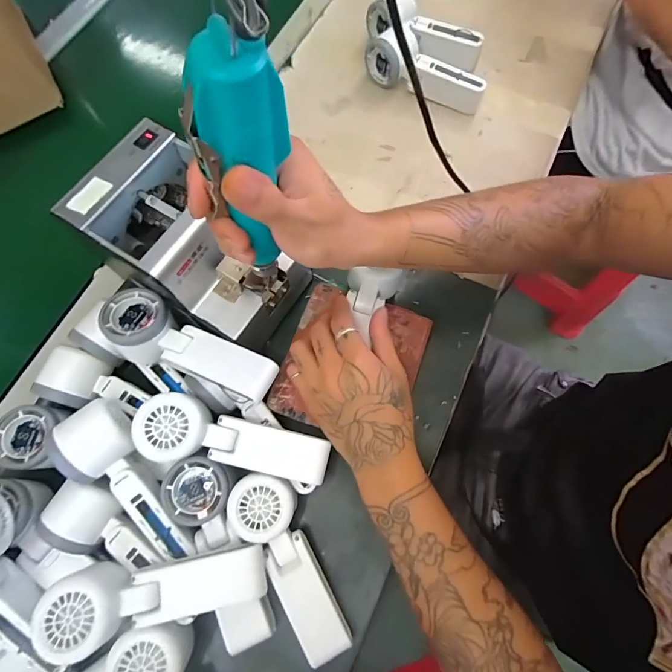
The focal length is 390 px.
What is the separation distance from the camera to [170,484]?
1.123 ft

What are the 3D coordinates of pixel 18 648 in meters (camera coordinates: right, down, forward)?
(-0.251, 0.247, 0.304)

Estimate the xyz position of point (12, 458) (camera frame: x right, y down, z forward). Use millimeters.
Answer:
(-297, 112, 355)

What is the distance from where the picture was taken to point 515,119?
1.743 ft

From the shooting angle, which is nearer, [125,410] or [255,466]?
[255,466]

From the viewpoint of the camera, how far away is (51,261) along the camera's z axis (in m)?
0.642

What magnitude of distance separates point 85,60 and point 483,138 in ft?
2.131

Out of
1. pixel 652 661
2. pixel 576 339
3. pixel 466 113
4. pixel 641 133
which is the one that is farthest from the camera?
pixel 576 339

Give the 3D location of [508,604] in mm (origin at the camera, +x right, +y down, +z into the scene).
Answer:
(132, 205, 294)

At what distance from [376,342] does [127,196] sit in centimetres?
25.9

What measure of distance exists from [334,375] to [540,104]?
51.3 centimetres

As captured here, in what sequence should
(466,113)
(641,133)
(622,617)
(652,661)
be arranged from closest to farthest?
(652,661)
(622,617)
(466,113)
(641,133)

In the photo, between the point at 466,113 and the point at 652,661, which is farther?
the point at 466,113

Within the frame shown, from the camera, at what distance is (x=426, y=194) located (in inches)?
18.98

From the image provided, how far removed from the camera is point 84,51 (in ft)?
2.067

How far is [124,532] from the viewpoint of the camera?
33.9 cm

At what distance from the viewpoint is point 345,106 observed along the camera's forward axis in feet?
1.838

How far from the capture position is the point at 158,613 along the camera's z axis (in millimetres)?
301

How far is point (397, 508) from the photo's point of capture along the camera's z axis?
1.008ft

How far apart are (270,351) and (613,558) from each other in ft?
1.215

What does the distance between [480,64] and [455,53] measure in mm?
50

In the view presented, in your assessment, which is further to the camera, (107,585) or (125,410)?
(125,410)

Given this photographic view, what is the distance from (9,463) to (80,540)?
0.098 metres
